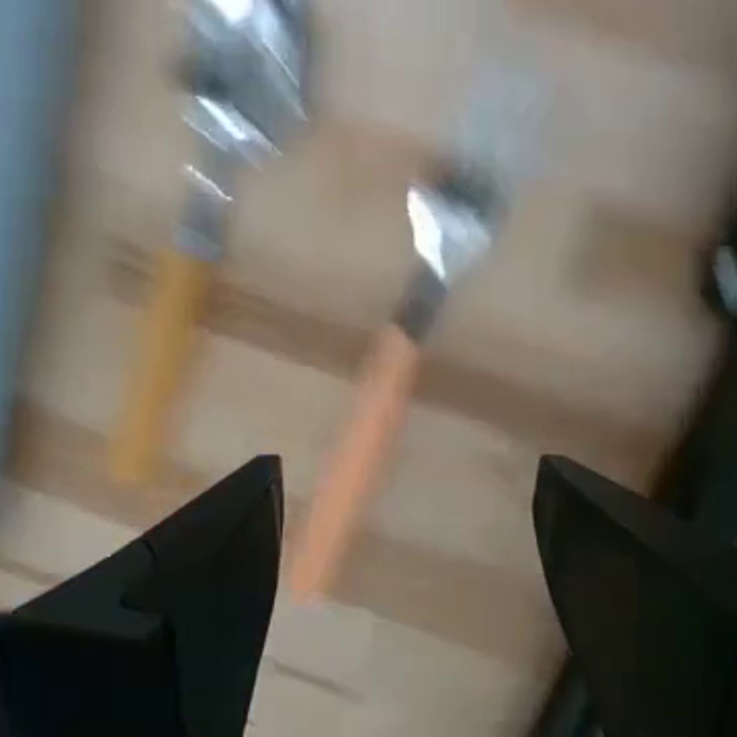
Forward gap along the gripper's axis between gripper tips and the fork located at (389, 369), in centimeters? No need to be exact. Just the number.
13

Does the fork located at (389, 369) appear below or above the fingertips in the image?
above

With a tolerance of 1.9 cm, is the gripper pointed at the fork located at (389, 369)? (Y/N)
N

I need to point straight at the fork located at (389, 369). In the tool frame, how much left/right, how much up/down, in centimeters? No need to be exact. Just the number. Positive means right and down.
1, 3

